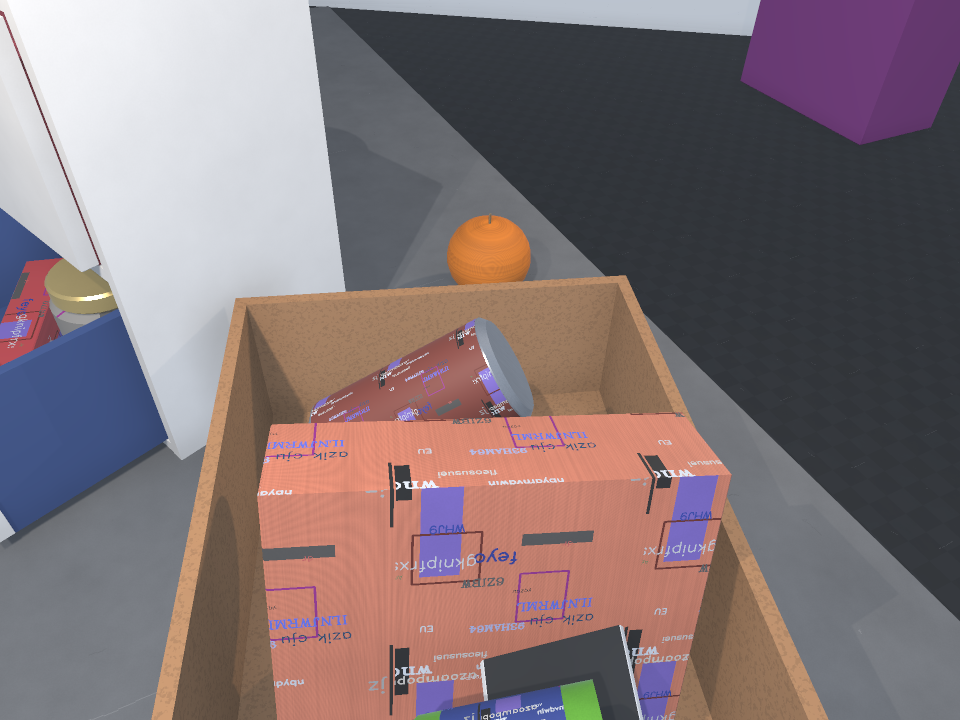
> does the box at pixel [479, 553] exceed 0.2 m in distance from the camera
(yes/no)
yes
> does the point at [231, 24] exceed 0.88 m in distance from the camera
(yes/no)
no
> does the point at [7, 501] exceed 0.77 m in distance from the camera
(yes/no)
no
